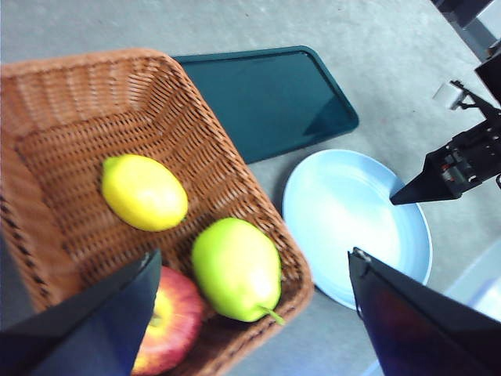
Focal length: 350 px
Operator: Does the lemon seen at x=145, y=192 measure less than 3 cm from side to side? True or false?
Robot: false
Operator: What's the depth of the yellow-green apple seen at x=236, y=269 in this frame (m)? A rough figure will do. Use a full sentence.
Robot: Measured from the camera, the yellow-green apple seen at x=236, y=269 is 0.27 m away.
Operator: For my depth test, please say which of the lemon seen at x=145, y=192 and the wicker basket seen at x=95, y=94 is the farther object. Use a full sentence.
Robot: Measured from the camera, the farther of the lemon seen at x=145, y=192 and the wicker basket seen at x=95, y=94 is the wicker basket.
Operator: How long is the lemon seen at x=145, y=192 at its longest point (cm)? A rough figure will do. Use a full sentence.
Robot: The estimate for the length of the lemon seen at x=145, y=192 is 8 cm.
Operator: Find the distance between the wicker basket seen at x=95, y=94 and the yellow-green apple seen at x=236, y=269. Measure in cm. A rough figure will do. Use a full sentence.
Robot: A string stretched from the wicker basket seen at x=95, y=94 to the yellow-green apple seen at x=236, y=269 would measure 23 cm.
